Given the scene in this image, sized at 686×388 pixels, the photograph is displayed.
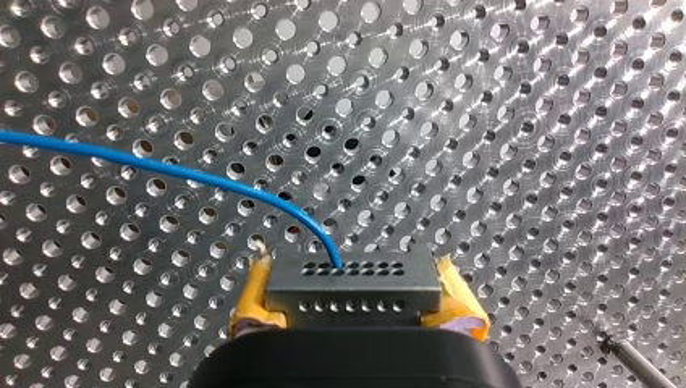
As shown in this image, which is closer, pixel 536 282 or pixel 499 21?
pixel 499 21

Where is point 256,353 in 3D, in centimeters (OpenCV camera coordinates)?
(-1.5, 2.5, 8.3)

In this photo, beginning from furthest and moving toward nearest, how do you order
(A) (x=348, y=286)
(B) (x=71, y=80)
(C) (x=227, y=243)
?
(C) (x=227, y=243), (B) (x=71, y=80), (A) (x=348, y=286)

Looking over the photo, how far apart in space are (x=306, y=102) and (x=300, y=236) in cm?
7.1

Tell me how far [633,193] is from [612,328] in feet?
0.291

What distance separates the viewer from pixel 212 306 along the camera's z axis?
27.0cm

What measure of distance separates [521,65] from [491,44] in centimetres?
1.9

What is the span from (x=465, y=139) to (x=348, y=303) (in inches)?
6.38

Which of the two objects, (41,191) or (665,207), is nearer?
(41,191)

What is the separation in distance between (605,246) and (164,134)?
0.249 m

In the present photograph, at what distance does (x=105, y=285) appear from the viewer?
25.8cm

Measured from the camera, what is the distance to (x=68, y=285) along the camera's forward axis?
258 mm

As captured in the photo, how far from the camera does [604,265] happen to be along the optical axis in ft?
0.939

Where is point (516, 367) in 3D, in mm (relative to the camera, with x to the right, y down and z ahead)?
(107, 100, 305)

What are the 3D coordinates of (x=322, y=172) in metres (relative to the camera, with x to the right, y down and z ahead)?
(-0.011, -0.018, 0.250)

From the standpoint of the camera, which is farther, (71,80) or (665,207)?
(665,207)

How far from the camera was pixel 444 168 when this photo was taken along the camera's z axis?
0.840 ft

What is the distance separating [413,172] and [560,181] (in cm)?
8.2

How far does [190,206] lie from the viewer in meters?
0.249

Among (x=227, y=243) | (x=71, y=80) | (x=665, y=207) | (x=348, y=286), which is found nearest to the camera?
(x=348, y=286)

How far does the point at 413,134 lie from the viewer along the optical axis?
248mm

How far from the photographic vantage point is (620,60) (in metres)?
0.246

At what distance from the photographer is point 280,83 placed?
0.233m
